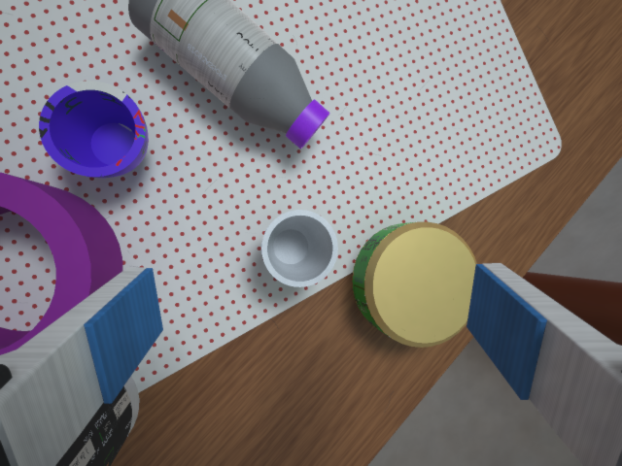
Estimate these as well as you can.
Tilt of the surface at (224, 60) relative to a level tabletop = 31 degrees
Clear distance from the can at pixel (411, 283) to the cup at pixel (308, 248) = 2.6 centimeters
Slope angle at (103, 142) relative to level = 0 degrees
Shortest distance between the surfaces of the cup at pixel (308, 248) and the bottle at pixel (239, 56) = 4.3 centimeters
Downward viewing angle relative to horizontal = 79 degrees
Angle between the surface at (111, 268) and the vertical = 0 degrees
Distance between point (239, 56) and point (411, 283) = 17.4 centimeters
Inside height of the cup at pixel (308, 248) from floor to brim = 4.2 centimeters
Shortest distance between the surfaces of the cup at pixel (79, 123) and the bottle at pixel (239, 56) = 3.7 centimeters
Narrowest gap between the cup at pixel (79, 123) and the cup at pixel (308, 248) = 8.3 centimeters
